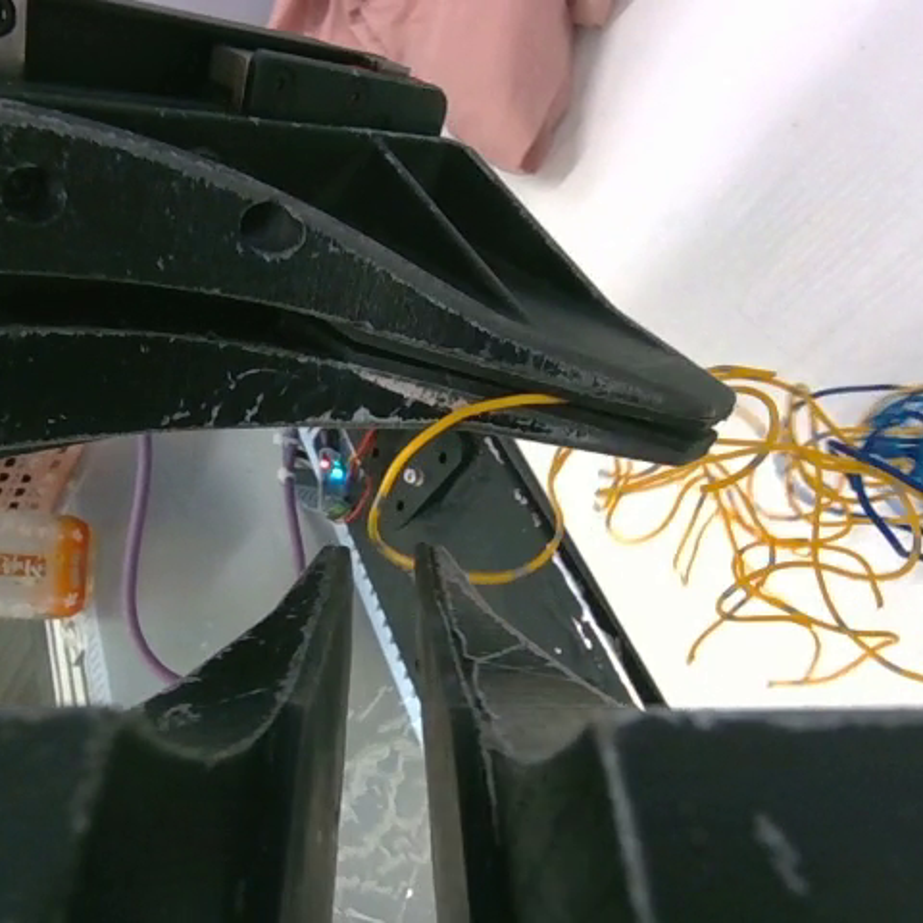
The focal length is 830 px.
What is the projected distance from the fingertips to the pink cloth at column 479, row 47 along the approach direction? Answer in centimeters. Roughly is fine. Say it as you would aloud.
thirty-three centimetres
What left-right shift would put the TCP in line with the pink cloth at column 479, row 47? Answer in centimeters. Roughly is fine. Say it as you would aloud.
five centimetres right
